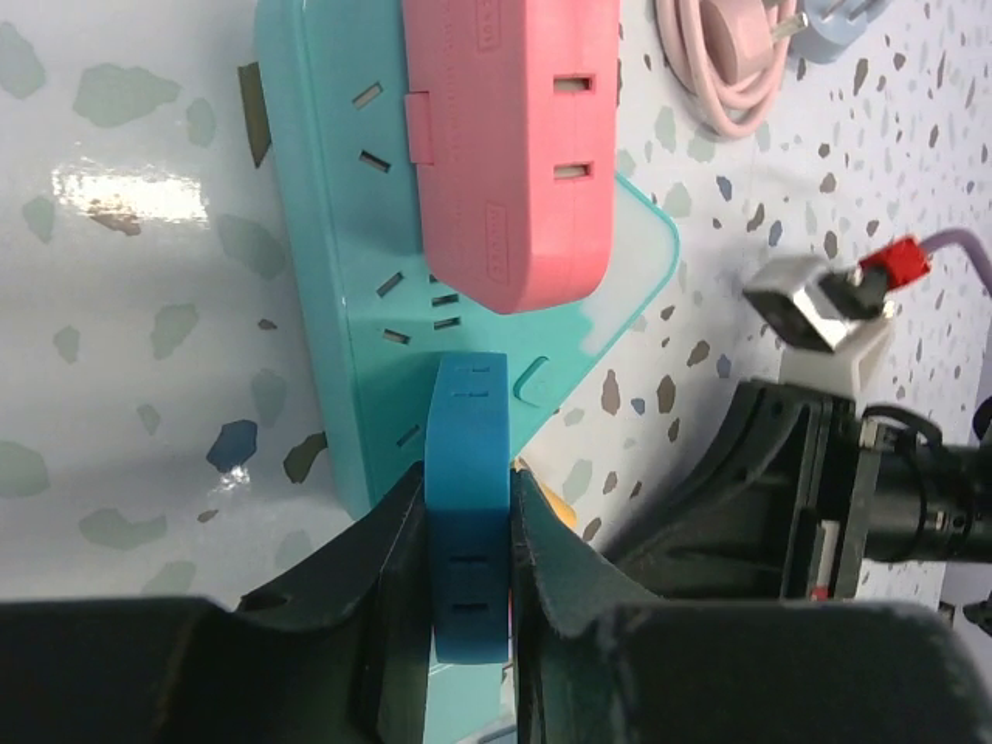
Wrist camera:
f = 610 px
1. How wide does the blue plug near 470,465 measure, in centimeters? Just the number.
1.6
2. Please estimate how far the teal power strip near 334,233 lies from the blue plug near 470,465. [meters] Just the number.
0.059
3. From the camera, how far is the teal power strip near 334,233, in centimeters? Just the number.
13.1
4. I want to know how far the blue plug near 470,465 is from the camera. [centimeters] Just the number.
11.6
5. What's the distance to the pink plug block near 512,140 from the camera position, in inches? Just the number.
3.8
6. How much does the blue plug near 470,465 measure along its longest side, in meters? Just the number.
0.069
